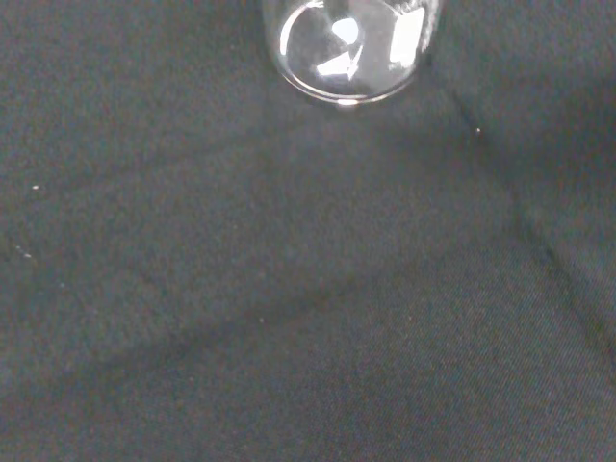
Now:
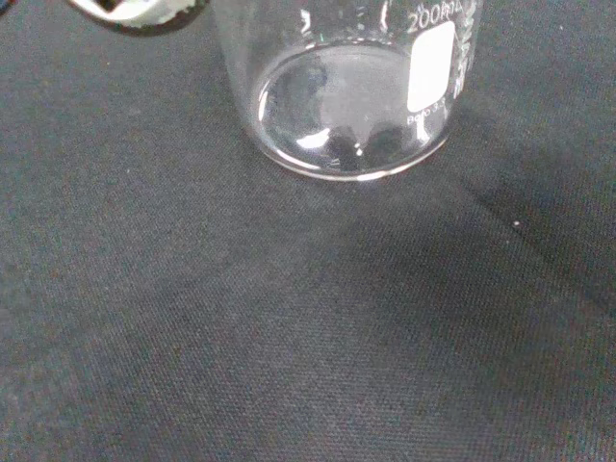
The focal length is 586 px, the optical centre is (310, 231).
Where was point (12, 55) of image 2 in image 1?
out of view
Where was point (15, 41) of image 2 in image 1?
out of view
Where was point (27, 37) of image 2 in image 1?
out of view
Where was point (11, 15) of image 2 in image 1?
out of view
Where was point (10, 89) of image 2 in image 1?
out of view
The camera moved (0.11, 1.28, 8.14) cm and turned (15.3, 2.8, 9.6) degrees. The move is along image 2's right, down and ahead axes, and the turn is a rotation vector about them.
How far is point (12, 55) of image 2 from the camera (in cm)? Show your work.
In image 1: out of view, so can't triangulate
Depth by eye ≈ 18.5 cm
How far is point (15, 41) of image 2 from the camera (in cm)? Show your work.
In image 1: out of view, so can't triangulate
Depth by eye ≈ 18.9 cm
